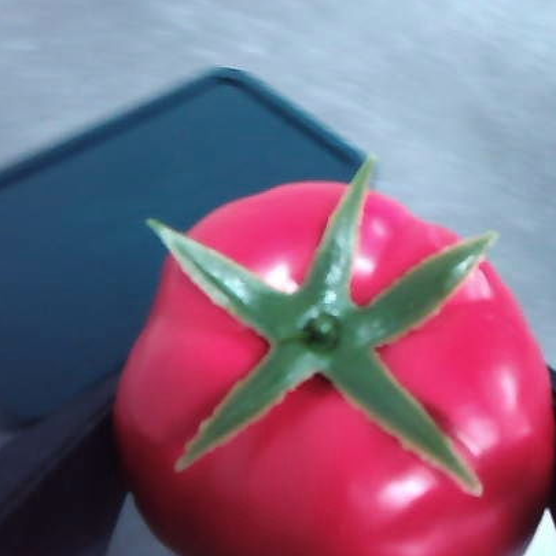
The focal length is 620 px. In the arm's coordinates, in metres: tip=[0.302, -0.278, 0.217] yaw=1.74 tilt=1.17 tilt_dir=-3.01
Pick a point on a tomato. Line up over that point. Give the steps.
Tomato: at (332, 379)
Going straight down, the gripper lands at: (340, 378)
Error right in the picture ≈ -0.004 m
Error up in the picture ≈ -0.016 m
Picture right, in the arm's axes = (cos(yaw), sin(yaw)) = (cos(1.74), sin(1.74)) = (-0.168, 0.986)
Picture up, in the arm's axes = (-sin(yaw), cos(yaw)) = (-0.986, -0.168)
Move = error right × picture right + error up × picture up = -0.004 × (-0.168, 0.986) + (-0.016) × (-0.986, -0.168) = (0.016, -0.001) m
New position = tip + move = (0.302, -0.278) + (0.016, -0.001) = (0.318, -0.279) m
Length of the move = √(0.016² + (-0.001)²) = 0.016 m
Lined up before moving (within 0.02 m)? 0.016 < 0.02, so yes
